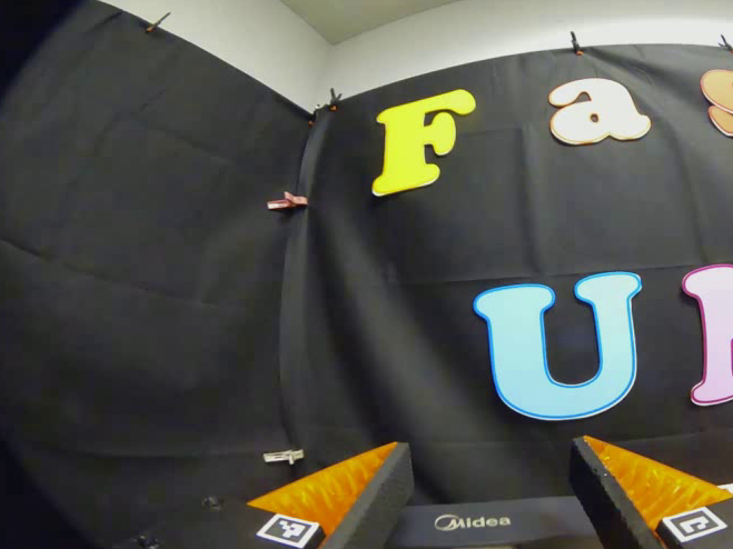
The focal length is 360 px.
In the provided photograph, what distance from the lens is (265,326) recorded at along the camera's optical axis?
859mm

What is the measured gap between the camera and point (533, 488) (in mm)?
501

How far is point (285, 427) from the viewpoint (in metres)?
0.797

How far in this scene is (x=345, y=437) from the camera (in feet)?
2.496

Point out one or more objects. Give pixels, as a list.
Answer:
- rice cooker [486,528]

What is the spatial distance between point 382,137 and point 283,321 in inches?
25.91

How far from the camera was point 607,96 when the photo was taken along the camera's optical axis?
616 mm

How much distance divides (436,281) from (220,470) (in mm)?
688

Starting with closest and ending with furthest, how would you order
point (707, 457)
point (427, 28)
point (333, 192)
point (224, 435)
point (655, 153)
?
point (707, 457) < point (655, 153) < point (224, 435) < point (333, 192) < point (427, 28)

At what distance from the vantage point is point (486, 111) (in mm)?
830

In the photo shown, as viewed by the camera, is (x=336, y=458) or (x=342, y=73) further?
(x=342, y=73)

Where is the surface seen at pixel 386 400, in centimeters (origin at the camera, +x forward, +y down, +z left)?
(72.9, 30.7, -2.9)

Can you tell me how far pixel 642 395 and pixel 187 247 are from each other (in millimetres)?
969

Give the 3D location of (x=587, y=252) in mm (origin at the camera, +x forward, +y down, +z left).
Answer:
(574, -49, -412)

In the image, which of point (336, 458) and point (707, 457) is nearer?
point (707, 457)

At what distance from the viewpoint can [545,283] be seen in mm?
609

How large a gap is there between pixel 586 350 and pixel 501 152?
0.553m

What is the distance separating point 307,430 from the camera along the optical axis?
0.789m
